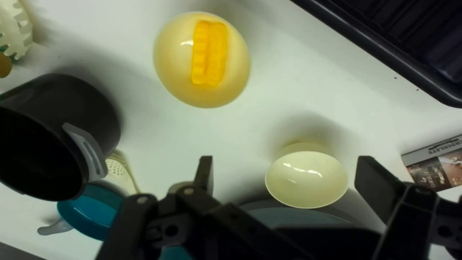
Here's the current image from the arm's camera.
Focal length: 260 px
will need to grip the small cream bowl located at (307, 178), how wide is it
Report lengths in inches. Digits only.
3.1

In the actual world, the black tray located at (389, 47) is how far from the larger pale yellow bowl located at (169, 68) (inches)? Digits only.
6.9

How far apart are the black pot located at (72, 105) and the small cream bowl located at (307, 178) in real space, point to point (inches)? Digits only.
10.0

